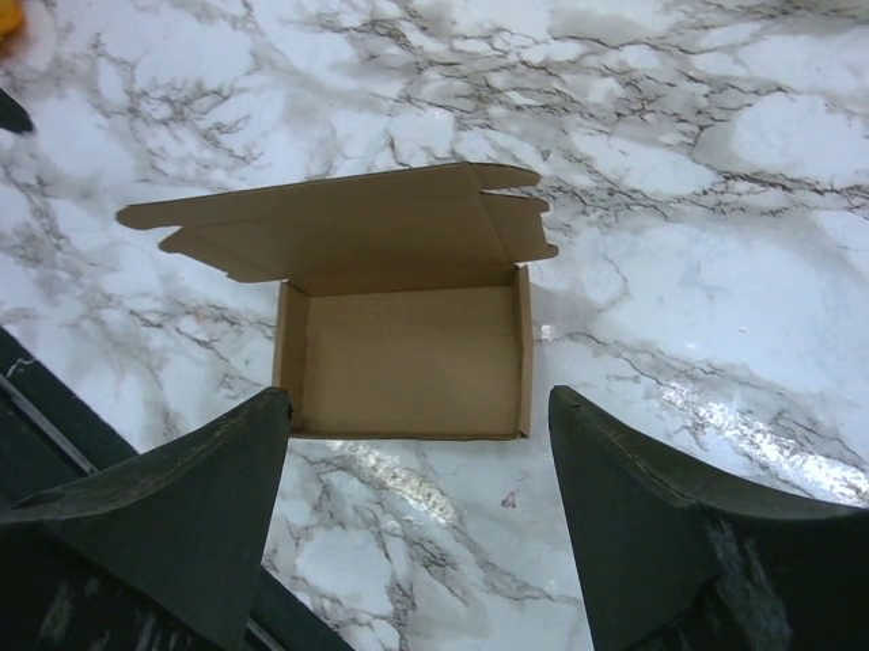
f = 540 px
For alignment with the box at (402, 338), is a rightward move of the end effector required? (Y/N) N
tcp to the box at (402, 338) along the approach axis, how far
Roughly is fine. 4in
